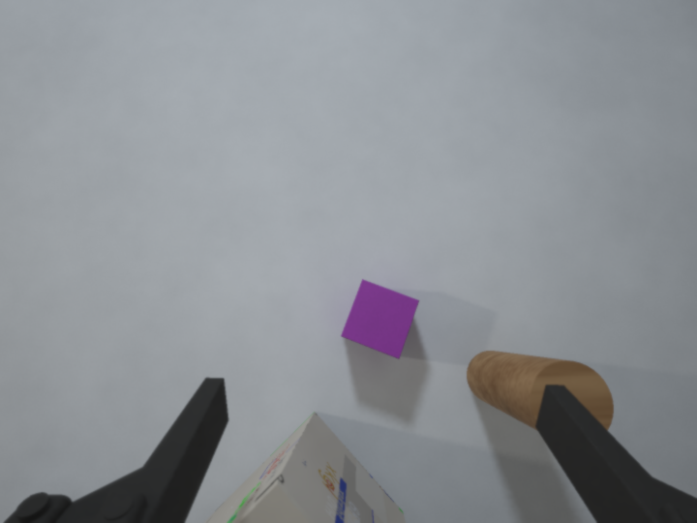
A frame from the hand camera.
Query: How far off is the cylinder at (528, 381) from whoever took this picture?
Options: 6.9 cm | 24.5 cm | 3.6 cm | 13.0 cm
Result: 13.0 cm
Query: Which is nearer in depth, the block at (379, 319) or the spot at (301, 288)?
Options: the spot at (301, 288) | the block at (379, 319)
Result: the block at (379, 319)
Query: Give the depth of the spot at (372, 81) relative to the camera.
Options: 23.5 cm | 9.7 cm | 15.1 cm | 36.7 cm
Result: 23.5 cm
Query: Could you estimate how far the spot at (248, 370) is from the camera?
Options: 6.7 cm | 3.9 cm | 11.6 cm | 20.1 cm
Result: 20.1 cm
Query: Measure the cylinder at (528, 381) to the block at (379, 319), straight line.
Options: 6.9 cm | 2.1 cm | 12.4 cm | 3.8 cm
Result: 6.9 cm
